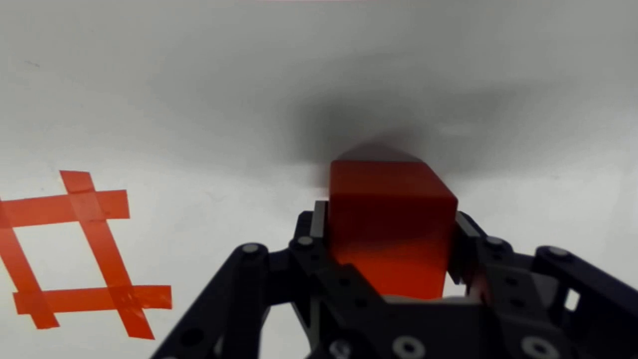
how far away is the orange block at pixel 398,274 from the camera in this shot
Use centimetres. Approx. 14.4 centimeters.
What's the range from the camera to pixel 71,146? Use centimetres. Approx. 19.2 centimeters.
Range to pixel 158,169? Use centimetres. Approx. 19.2 centimeters.
How far apart, point to point, are pixel 27,48 and the orange block at pixel 398,274? Use centimetres. Approx. 21.5 centimeters.
